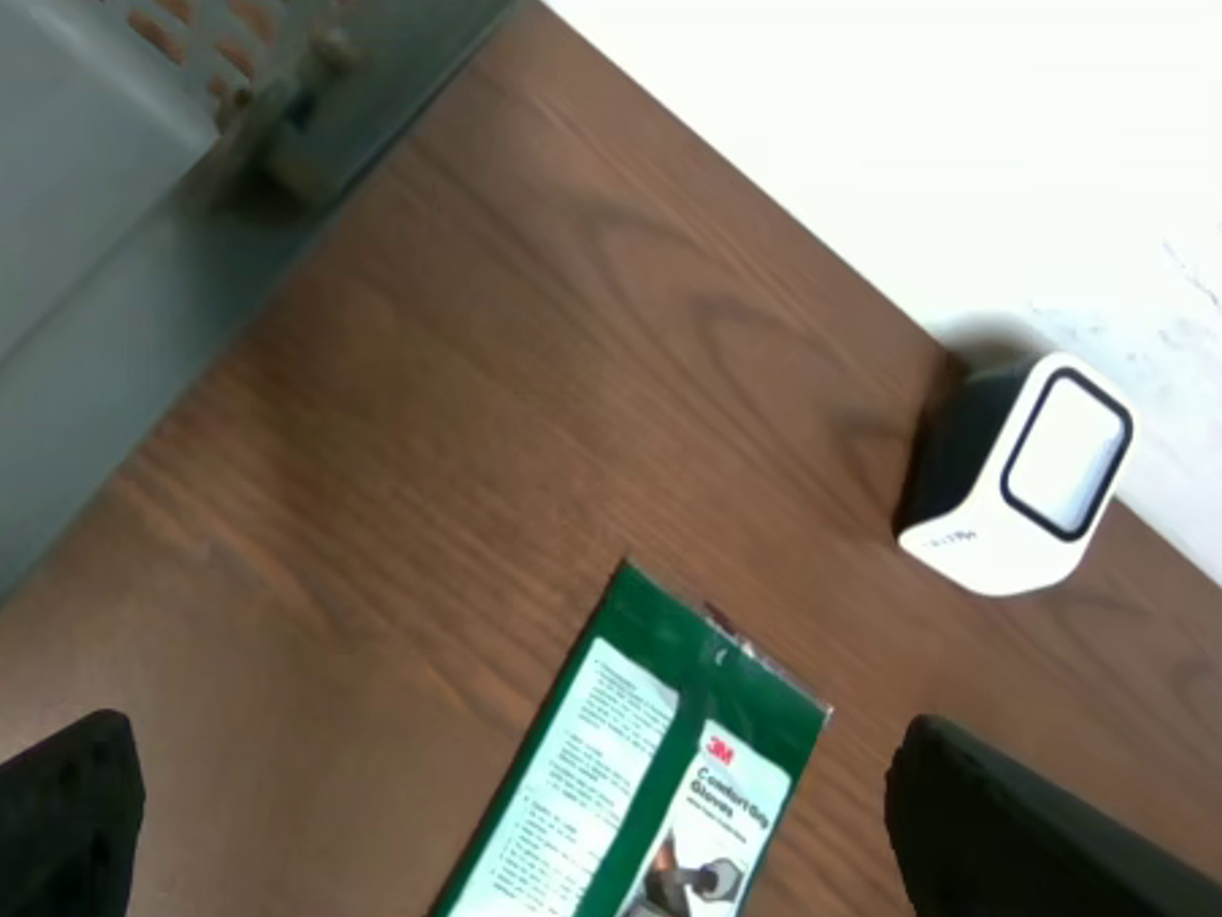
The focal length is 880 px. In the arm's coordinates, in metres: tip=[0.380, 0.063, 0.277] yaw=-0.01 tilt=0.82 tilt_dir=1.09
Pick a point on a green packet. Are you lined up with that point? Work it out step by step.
Green packet: at (650, 785)
Where the gripper would land if lowered straight down: (196, 700)
Error right in the picture ≈ 0.201 m
Error up in the picture ≈ -0.038 m
Picture right, in the arm's axes = (cos(yaw), sin(yaw)) = (cos(-0.01), sin(-0.01)) = (1.000, -0.010)
Picture up, in the arm's axes = (-sin(yaw), cos(yaw)) = (0.010, 1.000)
Move = error right × picture right + error up × picture up = 0.201 × (1.000, -0.010) + (-0.038) × (0.010, 1.000) = (0.201, -0.040) m
Target = tip + move = (0.380, 0.063) + (0.201, -0.040) = (0.581, 0.023) m
Distance to move = √(0.201² + (-0.040)²) = 0.205 m
Lined up (within 0.02 m)? 0.205 ≥ 0.02, so no
